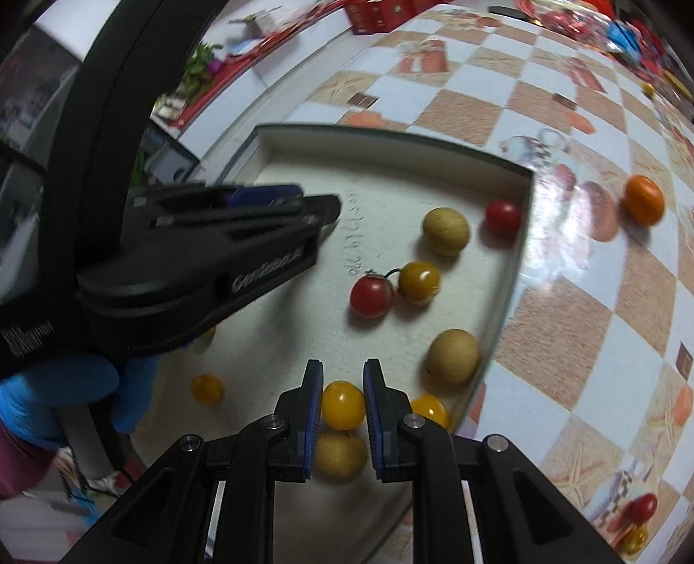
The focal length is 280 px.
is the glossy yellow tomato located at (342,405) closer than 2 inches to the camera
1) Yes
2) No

2

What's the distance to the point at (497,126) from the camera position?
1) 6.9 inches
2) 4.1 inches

1

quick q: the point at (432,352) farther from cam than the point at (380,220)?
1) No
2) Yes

1

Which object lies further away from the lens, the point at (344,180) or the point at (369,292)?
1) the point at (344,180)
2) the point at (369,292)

1

